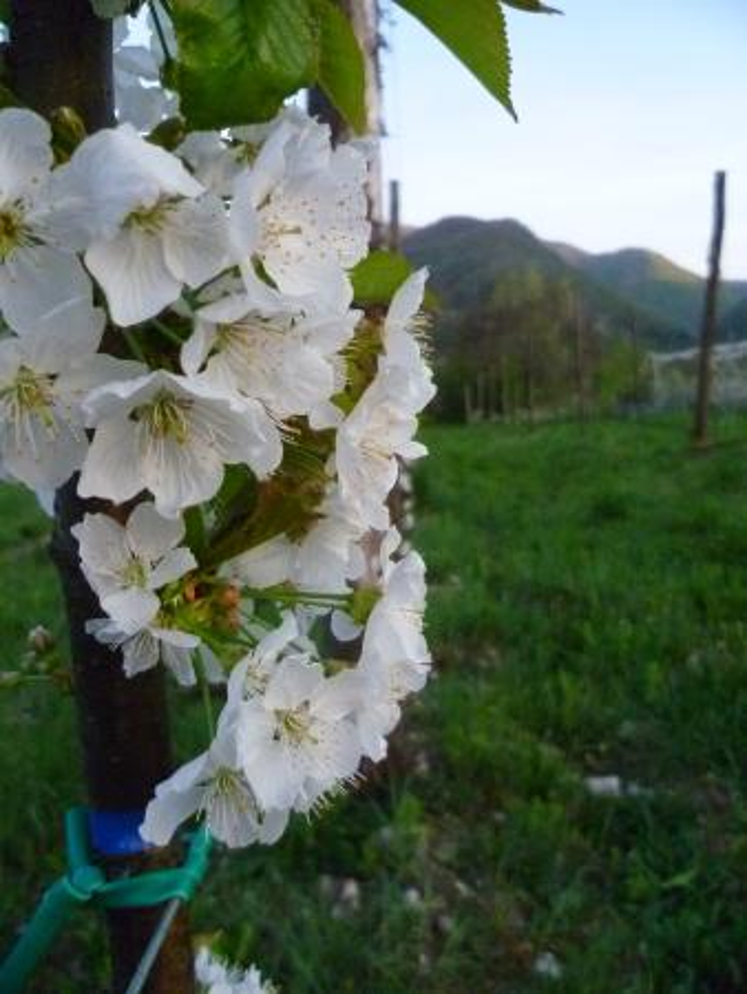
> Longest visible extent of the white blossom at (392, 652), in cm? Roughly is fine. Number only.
4
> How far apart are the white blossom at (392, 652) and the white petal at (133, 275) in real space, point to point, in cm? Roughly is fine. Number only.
8
